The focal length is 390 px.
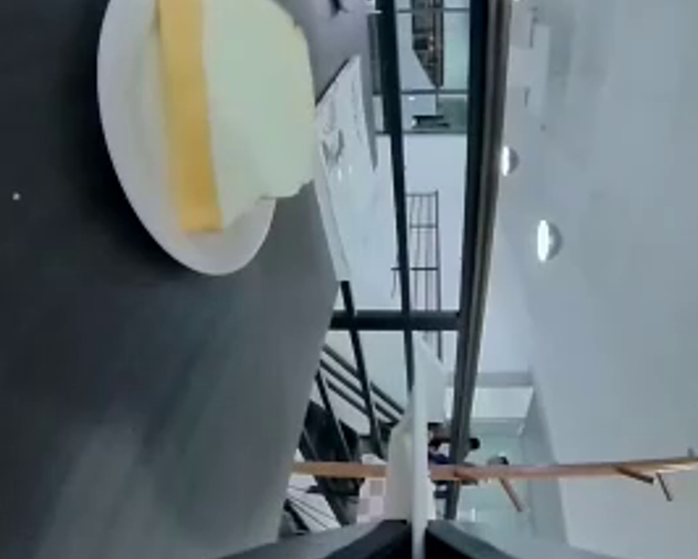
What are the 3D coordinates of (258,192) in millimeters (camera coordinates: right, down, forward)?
(-43, -41, 192)

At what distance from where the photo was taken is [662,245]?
3507 mm

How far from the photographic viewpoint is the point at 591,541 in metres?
2.821

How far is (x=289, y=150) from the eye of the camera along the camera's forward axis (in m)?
0.227

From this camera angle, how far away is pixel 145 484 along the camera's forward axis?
0.466 feet

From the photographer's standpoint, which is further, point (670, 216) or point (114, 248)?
point (670, 216)

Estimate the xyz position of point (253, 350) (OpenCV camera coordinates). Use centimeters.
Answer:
(-6.2, 4.4, 25.1)

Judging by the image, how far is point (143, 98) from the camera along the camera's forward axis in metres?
0.135

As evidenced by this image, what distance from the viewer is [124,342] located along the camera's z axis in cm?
14.2

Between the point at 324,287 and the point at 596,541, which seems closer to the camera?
the point at 324,287

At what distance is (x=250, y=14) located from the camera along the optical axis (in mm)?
167

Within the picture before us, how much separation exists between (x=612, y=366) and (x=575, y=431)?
105.8 centimetres

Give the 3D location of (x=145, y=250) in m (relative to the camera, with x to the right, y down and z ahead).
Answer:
(-0.082, -0.013, 0.157)

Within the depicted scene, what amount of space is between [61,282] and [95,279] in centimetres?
1.5

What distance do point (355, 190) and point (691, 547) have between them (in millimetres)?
4475

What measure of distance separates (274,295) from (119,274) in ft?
0.499

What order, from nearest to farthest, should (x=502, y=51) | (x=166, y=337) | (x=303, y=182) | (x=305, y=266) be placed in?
(x=166, y=337) < (x=303, y=182) < (x=305, y=266) < (x=502, y=51)

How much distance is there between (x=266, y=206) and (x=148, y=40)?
0.123 m

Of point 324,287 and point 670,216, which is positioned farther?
point 670,216

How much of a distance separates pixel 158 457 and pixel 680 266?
15.032ft

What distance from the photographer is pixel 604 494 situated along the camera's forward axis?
3007 mm

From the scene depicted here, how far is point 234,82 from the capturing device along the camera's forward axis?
162 mm

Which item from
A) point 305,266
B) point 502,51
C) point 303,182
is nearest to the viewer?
point 303,182
